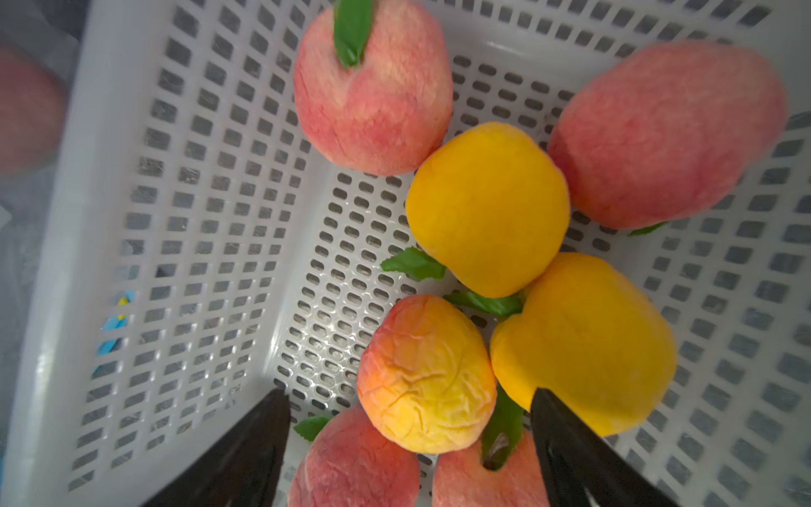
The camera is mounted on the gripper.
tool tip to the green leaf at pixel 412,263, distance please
Around 79 millimeters.

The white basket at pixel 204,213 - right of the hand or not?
No.

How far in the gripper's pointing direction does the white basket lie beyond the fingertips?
Around 61 millimeters.

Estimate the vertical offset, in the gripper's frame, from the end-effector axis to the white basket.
Up 41 millimeters.

